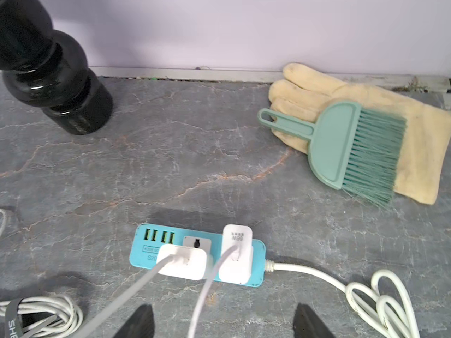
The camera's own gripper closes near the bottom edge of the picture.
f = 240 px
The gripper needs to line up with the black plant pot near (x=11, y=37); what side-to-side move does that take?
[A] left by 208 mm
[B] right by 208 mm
A
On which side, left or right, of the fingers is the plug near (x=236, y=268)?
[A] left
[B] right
B
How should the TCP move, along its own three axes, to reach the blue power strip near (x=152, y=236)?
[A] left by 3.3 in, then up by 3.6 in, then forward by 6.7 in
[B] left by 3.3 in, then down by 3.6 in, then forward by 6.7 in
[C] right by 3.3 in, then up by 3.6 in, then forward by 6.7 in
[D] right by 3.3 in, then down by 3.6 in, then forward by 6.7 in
B
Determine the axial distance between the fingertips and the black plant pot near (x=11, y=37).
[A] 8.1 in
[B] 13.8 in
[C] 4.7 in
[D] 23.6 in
A
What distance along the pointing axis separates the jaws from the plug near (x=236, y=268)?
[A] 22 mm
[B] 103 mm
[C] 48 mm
B
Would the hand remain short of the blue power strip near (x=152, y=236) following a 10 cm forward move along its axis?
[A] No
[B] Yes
B
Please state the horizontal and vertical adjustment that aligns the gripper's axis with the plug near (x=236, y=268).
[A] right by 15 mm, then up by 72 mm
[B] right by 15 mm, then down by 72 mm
B
